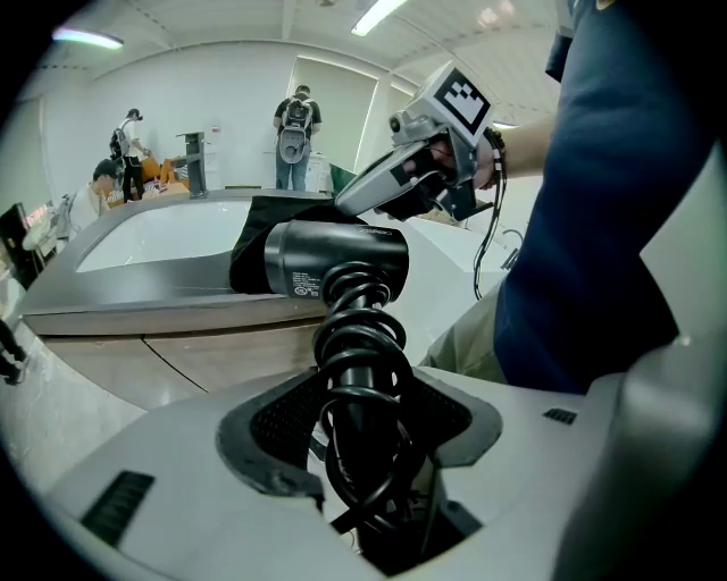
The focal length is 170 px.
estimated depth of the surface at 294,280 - 0.14 m
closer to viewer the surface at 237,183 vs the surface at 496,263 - the surface at 496,263
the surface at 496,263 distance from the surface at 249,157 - 3.87 m
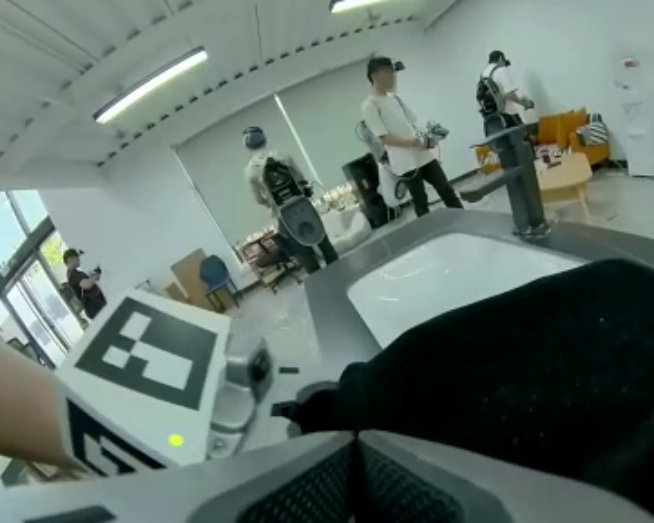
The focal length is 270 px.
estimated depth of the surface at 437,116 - 4.11 m
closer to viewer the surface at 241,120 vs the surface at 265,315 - the surface at 265,315
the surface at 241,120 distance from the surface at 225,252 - 2.11 m
